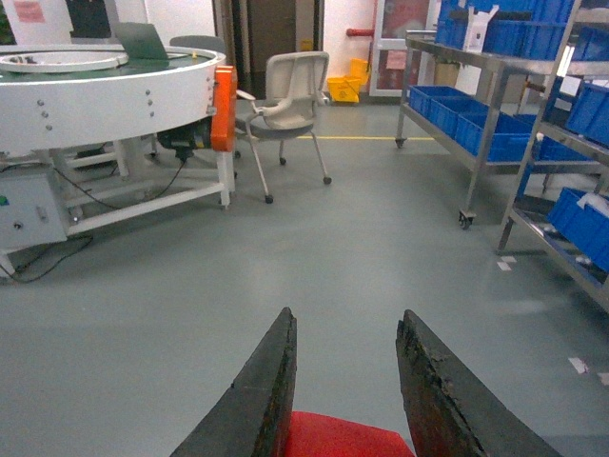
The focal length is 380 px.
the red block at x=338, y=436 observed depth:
9 centimetres.
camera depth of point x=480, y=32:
221 centimetres.
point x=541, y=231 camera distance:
166 centimetres.
